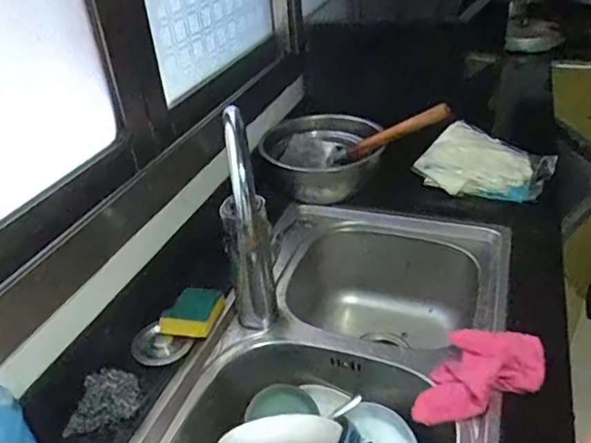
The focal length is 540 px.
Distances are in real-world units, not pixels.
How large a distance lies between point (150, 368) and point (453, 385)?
0.40m

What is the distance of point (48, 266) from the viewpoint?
1.03m

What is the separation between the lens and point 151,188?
1029 mm

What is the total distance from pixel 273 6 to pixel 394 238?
2.102 ft

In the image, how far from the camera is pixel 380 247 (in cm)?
101.2

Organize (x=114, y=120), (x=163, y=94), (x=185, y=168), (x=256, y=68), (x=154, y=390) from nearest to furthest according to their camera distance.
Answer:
(x=154, y=390), (x=114, y=120), (x=163, y=94), (x=185, y=168), (x=256, y=68)

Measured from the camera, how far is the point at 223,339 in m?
0.81

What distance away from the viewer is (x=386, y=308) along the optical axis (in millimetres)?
1038

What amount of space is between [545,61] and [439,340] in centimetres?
121.8

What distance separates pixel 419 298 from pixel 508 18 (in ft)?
3.31

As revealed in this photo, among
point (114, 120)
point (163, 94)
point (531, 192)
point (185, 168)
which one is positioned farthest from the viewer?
point (185, 168)

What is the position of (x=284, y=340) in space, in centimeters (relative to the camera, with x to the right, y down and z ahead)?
(-1.7, 17.5, 79.1)

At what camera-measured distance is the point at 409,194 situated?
3.497ft

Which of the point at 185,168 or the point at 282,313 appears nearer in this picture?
the point at 282,313

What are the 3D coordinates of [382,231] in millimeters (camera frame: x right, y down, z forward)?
(163, 19, 1005)

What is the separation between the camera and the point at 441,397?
669 mm

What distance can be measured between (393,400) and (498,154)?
1.713 feet

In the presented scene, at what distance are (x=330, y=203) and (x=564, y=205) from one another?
17.26 inches

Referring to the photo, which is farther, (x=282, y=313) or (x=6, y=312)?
(x=6, y=312)

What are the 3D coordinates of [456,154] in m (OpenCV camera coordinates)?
(0.314, -0.131, 1.045)

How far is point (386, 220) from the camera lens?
100.5cm

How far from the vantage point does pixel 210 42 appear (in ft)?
3.32
